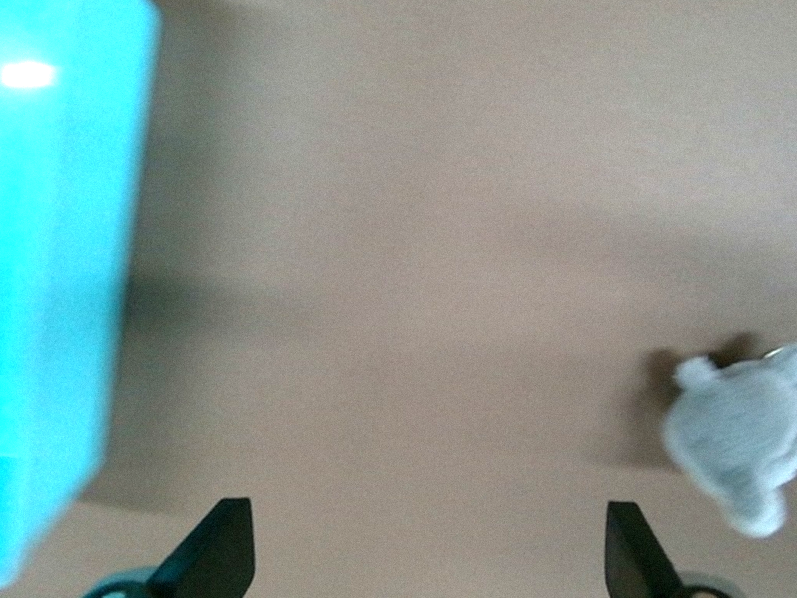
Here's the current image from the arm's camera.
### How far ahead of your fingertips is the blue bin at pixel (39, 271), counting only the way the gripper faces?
That'd be 10.8 centimetres.

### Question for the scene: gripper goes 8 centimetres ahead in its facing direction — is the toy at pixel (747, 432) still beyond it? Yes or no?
Yes

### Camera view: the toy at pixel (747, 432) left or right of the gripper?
Right for the toy at pixel (747, 432).

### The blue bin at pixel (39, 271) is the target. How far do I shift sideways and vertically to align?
Roughly 18.1 centimetres left and 7.0 centimetres up.

